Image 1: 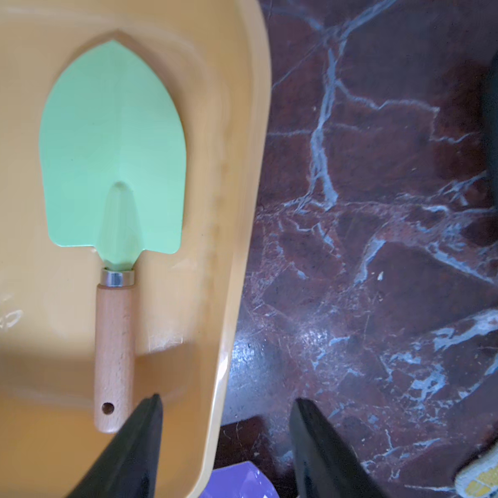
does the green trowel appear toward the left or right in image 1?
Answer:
Left.
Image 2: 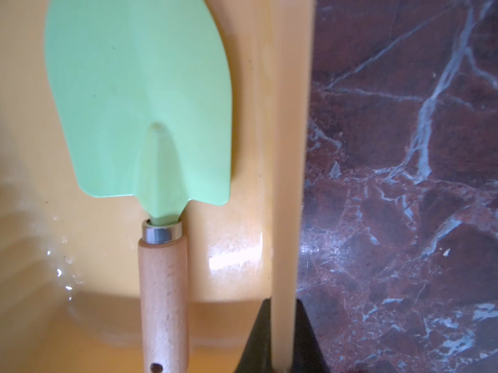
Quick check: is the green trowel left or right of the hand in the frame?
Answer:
Left.
